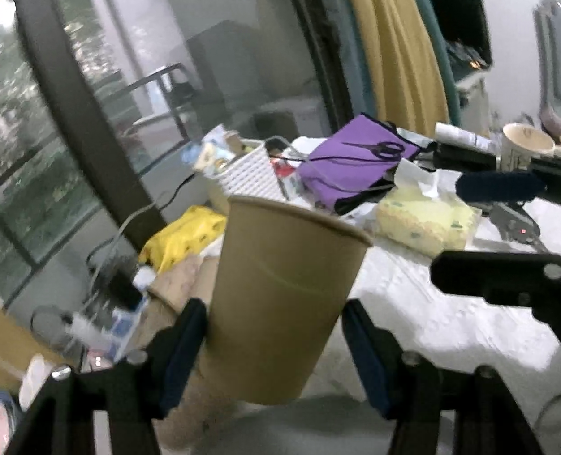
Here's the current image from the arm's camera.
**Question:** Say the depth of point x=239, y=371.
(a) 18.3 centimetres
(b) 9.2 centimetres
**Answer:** b

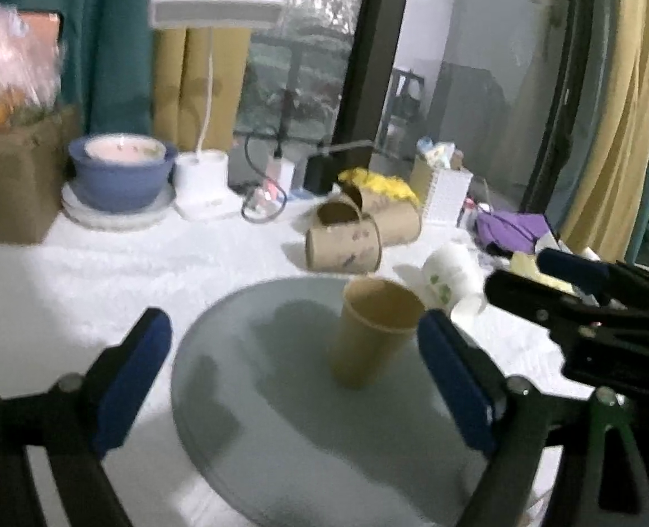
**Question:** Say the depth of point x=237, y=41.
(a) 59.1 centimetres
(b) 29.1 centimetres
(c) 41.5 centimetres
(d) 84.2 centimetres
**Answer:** c

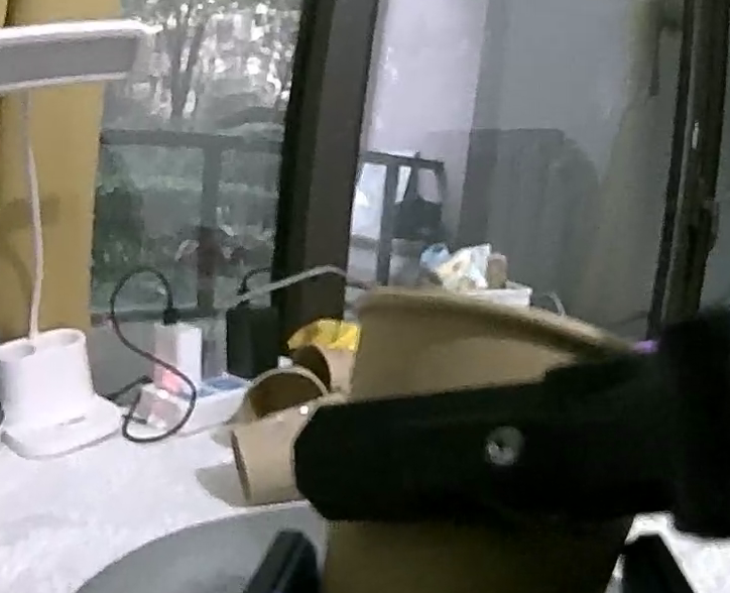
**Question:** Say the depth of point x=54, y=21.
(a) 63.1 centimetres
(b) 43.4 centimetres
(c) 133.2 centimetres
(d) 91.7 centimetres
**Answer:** b

